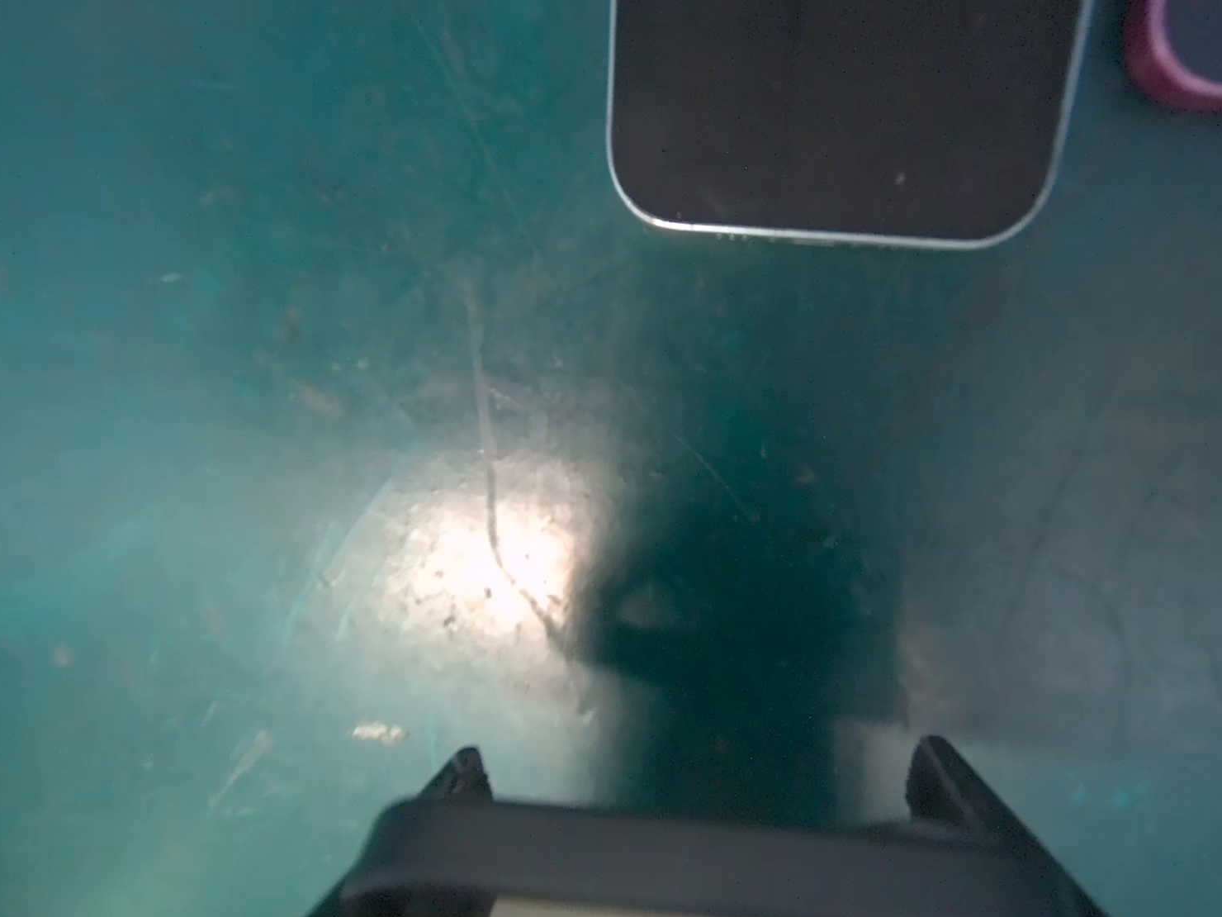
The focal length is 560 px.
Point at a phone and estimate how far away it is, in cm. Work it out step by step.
Pixel: (866, 121)
Endpoints: (608, 123), (1065, 123)
Size in the image = 1065 − 608 = 457 px
True size ≈ 7.2 cm
Distance from the camera = focal length × true size / size in the image = 560 × 7.2 / 457 = 8.8 cm
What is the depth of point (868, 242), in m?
0.093
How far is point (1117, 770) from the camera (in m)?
0.112
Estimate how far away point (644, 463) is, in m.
0.108
